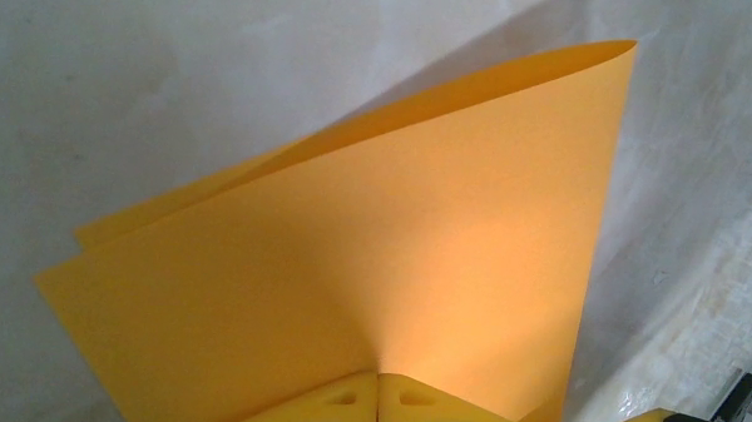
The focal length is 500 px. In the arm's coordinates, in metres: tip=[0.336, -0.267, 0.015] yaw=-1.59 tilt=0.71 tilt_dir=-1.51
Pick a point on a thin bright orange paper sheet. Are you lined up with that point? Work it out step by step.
Thin bright orange paper sheet: pixel (412, 241)
Going straight down, the gripper lands at: (372, 395)
Gap right in the image ≈ 0.003 m
Gap up in the image ≈ 0.033 m
Image right, in the arm's axes = (cos(yaw), sin(yaw)) = (cos(-1.59), sin(-1.59)) = (-0.019, -1.000)
Image up, in the arm's axes = (-sin(yaw), cos(yaw)) = (1.000, -0.019)
Move = gap right × image right + gap up × image up = 0.003 × (-0.019, -1.000) + 0.033 × (1.000, -0.019) = (0.033, -0.004) m
Goal = tip + move = (0.336, -0.267) + (0.033, -0.004) = (0.369, -0.271) m
Distance to move = √(0.033² + (-0.004)²) = 0.033 m
Lined up (within 0.02 m)? 0.033 ≥ 0.02, so no
